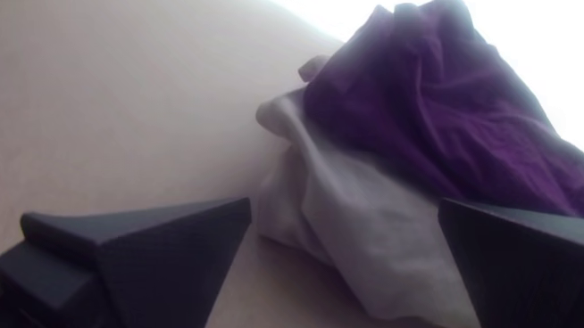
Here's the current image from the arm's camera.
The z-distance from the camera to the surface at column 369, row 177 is 17.3cm.
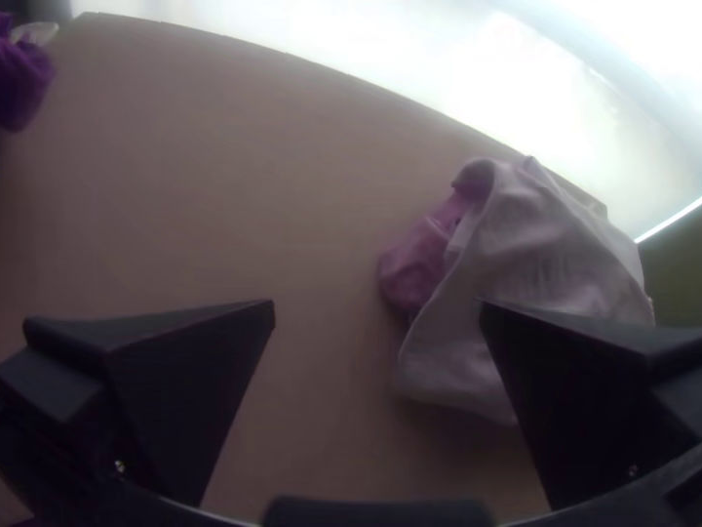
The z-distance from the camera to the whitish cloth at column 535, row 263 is 24.0cm.
